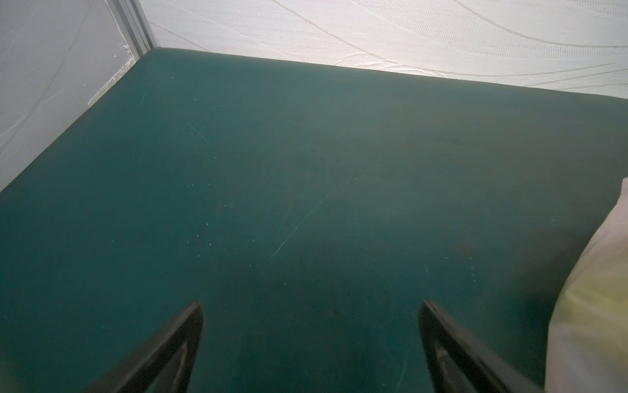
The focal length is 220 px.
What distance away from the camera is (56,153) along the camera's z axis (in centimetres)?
21.4

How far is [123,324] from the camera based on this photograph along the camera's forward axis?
5.47 inches

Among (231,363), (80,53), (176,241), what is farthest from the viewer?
(80,53)

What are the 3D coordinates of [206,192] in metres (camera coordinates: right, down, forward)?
(-0.095, 0.000, 0.198)

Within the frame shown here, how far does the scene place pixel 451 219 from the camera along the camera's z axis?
0.650 ft

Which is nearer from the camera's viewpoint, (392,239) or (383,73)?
(392,239)

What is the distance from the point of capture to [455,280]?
16.7cm

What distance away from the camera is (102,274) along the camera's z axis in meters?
0.154

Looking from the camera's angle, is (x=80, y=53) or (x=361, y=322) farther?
(x=80, y=53)

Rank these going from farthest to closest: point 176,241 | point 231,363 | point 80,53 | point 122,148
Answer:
point 80,53 > point 122,148 > point 176,241 > point 231,363

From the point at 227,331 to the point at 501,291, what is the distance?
19.9cm

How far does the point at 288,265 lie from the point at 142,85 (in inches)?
12.09

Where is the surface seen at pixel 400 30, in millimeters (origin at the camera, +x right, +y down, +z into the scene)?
(134, -227, 329)

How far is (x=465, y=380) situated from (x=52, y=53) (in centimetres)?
45.1

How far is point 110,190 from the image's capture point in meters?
0.193

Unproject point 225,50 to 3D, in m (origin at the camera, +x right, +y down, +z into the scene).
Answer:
(-0.141, -0.216, 0.358)

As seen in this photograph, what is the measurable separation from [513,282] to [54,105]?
1.636ft

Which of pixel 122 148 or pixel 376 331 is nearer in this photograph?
pixel 376 331

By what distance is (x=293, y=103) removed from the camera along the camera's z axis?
0.287 metres

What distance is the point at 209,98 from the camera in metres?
0.282

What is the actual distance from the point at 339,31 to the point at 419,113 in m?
0.172

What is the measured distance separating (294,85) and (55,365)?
0.324 metres

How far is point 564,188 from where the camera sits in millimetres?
229
